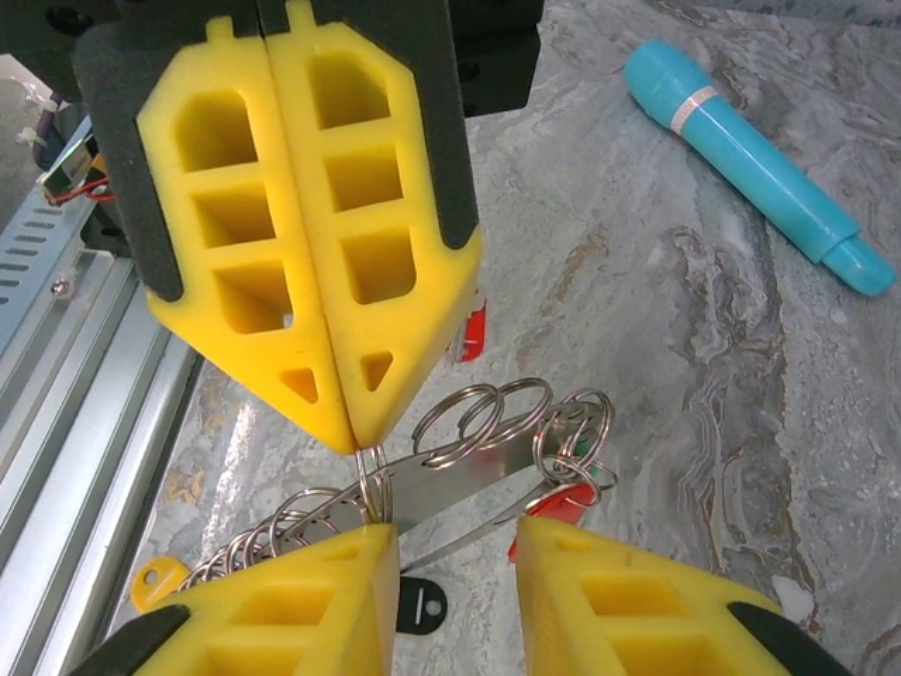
In the photo, the black tag at 424,602 is found to the left of the gripper.
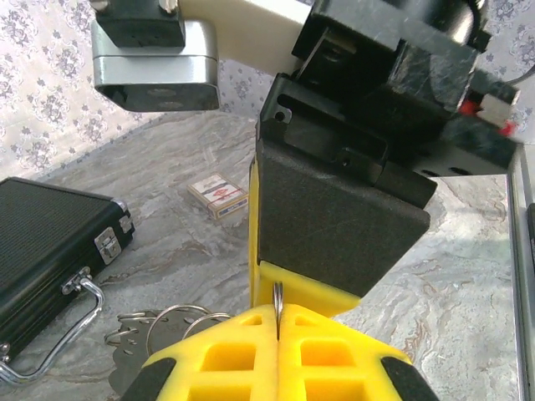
In the photo, the black case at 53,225 is found to the left of the gripper.
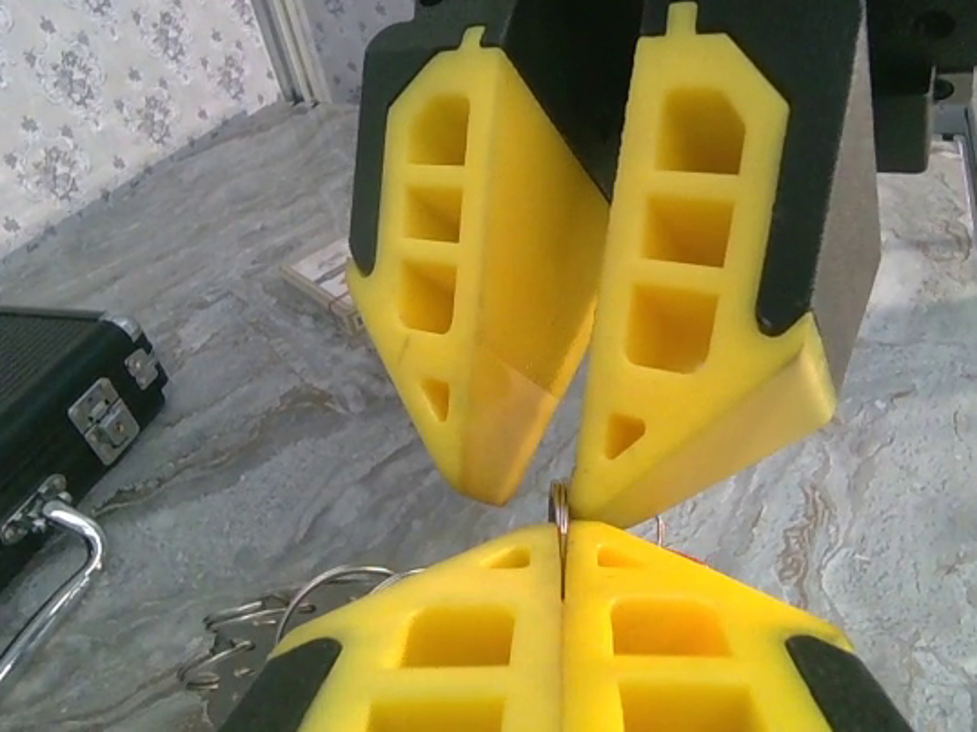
In the photo, the black case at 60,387 is found to the left of the gripper.
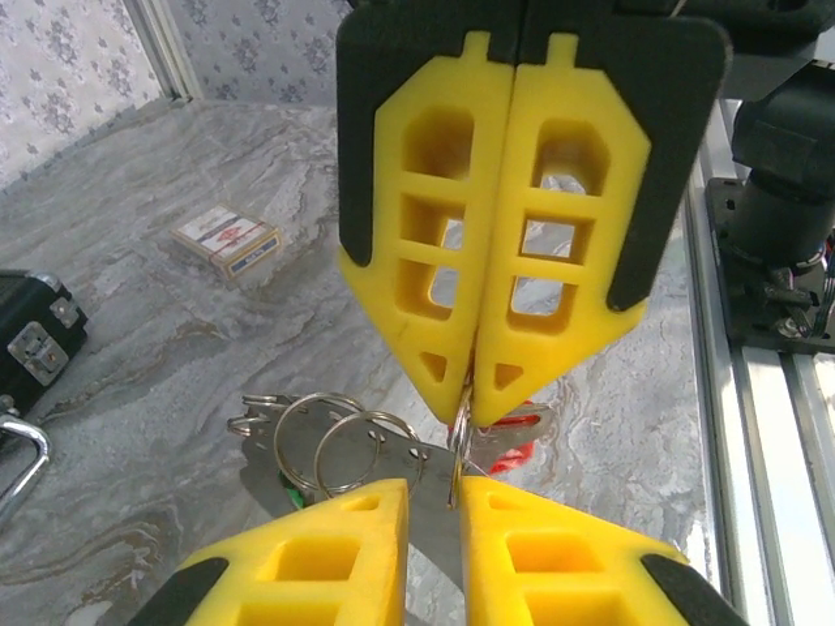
In the photo, the black case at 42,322 is found to the left of the gripper.
